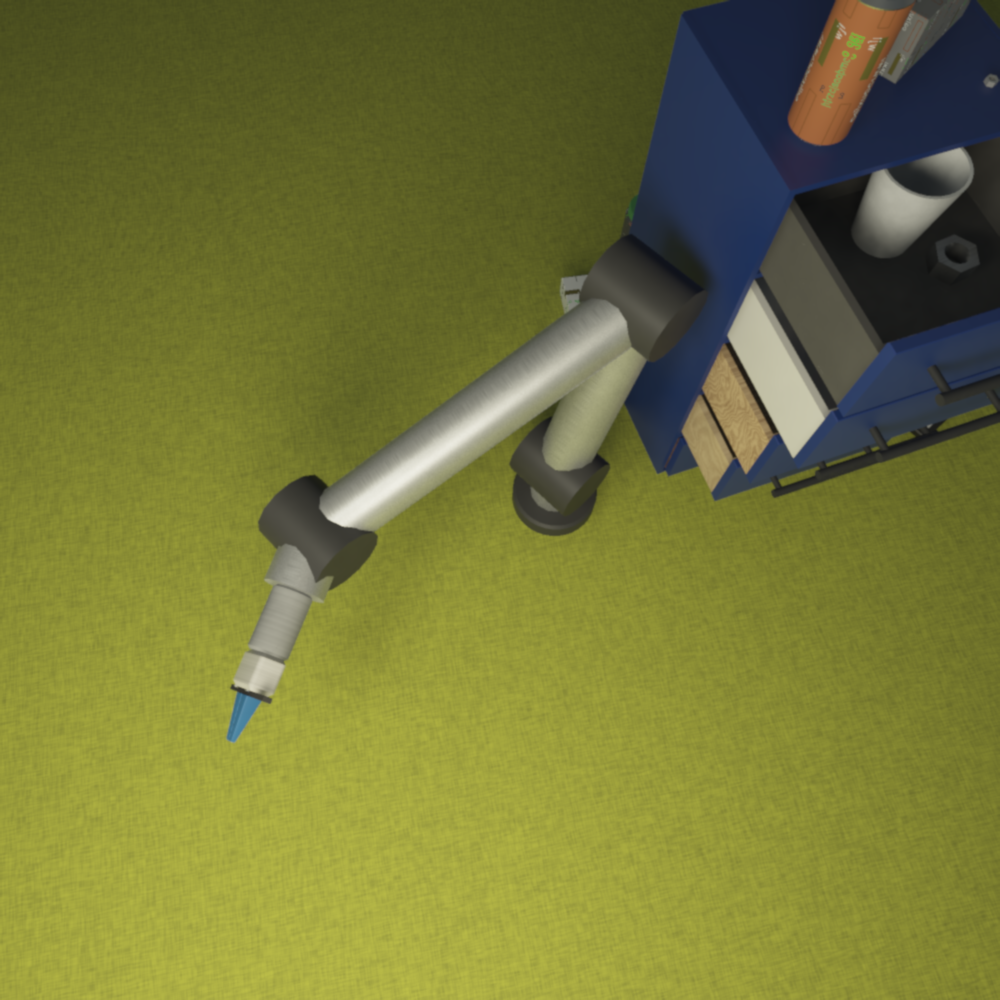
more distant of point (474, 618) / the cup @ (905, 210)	point (474, 618)
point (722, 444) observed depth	40.3 inches
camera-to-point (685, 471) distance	48.7 inches
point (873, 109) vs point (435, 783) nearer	point (873, 109)
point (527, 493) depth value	46.5 inches
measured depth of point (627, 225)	50.3 inches
